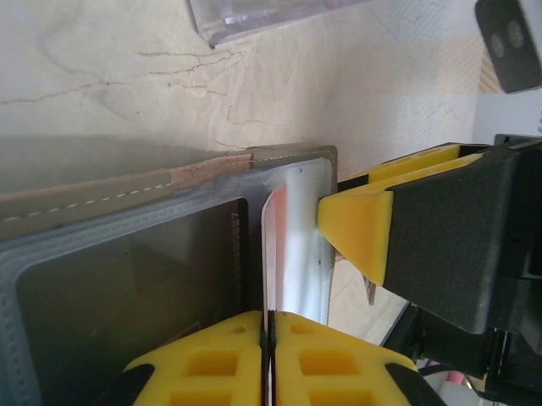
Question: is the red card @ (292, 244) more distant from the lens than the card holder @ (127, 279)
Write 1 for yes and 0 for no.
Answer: 1

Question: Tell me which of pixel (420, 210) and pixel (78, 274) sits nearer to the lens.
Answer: pixel (78, 274)

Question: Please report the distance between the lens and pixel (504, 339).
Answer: 286 mm

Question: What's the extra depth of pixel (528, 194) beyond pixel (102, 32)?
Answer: 29 mm

